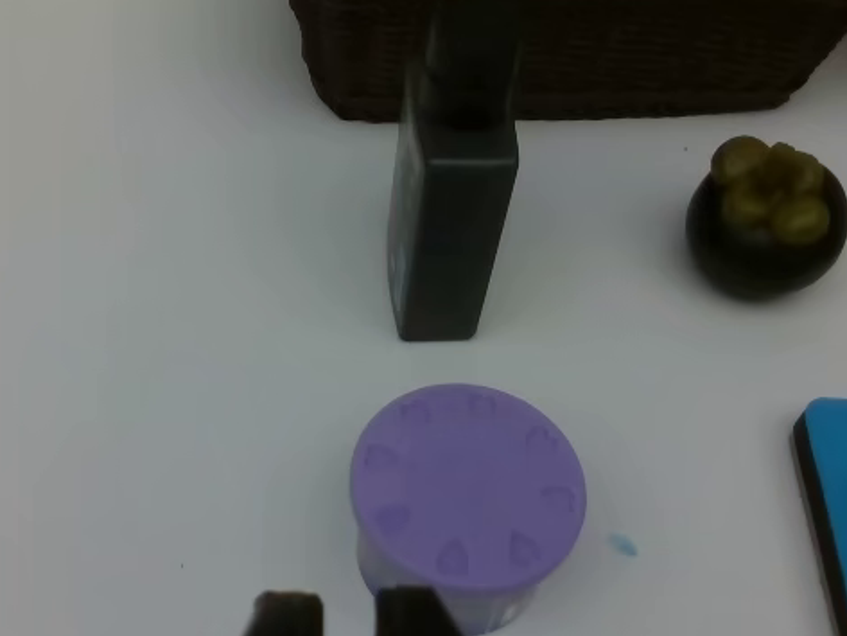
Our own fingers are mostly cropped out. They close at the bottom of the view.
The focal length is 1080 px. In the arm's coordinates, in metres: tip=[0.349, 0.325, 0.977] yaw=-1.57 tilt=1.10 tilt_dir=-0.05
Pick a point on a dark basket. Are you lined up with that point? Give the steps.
Dark basket: at (646, 17)
Where the gripper would land if lowered straight down: below the picture
Error right in the picture ~ 0.150 m
Error up in the picture ~ 0.350 m
Picture right, in the arm's axes = (cos(yaw), sin(yaw)) = (cos(-1.57), sin(-1.57)) = (0.001, -1.000)
Picture up, in the arm's axes = (-sin(yaw), cos(yaw)) = (1.000, 0.001)
Move = error right * picture right + error up * picture up = 0.150 * (0.001, -1.000) + 0.350 * (1.000, 0.001) = (0.350, -0.150) m
Target = tip + move = (0.349, 0.325) + (0.350, -0.150) = (0.699, 0.175) m
Distance to move = sqrt(0.350**2 + (-0.150)**2) = 0.381 m
Lined up (within 0.02 m)? 0.381 >= 0.02, so no
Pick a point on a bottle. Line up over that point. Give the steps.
Bottle: at (456, 169)
Where the gripper would land if lowered straight down: below the picture
Error right in the picture ~ 0.055 m
Error up in the picture ~ 0.229 m
Picture right, in the arm's axes = (cos(yaw), sin(yaw)) = (cos(-1.57), sin(-1.57)) = (0.001, -1.000)
Picture up, in the arm's axes = (-sin(yaw), cos(yaw)) = (1.000, 0.001)
Move = error right * picture right + error up * picture up = 0.055 * (0.001, -1.000) + 0.229 * (1.000, 0.001) = (0.229, -0.055) m
Target = tip + move = (0.349, 0.325) + (0.229, -0.055) = (0.578, 0.270) m
Distance to move = sqrt(0.229**2 + (-0.055)**2) = 0.236 m
Lined up to begin with (within 0.02 m)? 0.236 >= 0.02, so no
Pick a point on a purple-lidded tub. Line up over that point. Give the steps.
Purple-lidded tub: at (467, 487)
Where the gripper would land if lowered straight down: below the picture
Error right in the picture ~ 0.060 m
Error up in the picture ~ 0.136 m
Picture right, in the arm's axes = (cos(yaw), sin(yaw)) = (cos(-1.57), sin(-1.57)) = (0.001, -1.000)
Picture up, in the arm's axes = (-sin(yaw), cos(yaw)) = (1.000, 0.001)
Move = error right * picture right + error up * picture up = 0.060 * (0.001, -1.000) + 0.136 * (1.000, 0.001) = (0.136, -0.060) m
Target = tip + move = (0.349, 0.325) + (0.136, -0.060) = (0.485, 0.265) m
Distance to move = sqrt(0.136**2 + (-0.060)**2) = 0.149 m
Lined up to begin with (within 0.02 m)? 0.149 >= 0.02, so no
